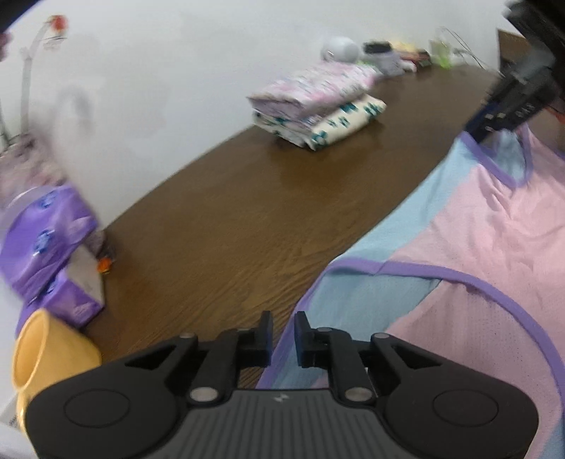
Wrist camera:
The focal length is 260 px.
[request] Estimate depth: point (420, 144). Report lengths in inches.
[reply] around 11.6 in
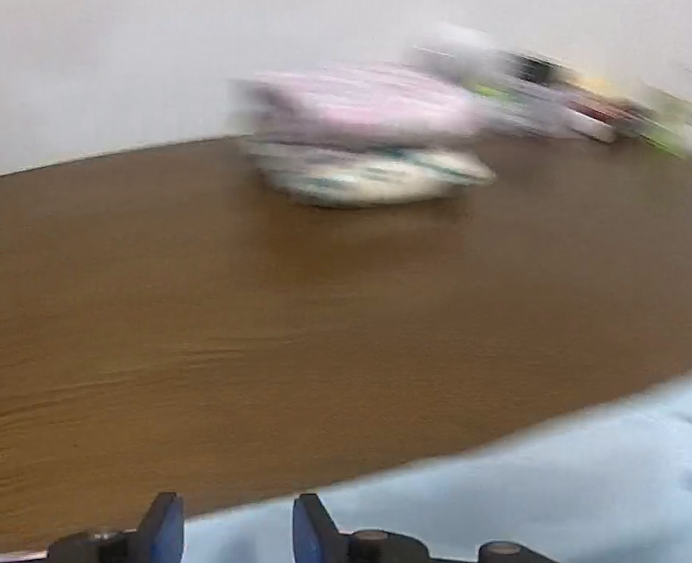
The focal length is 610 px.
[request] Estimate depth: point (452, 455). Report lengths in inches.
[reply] around 10.0 in
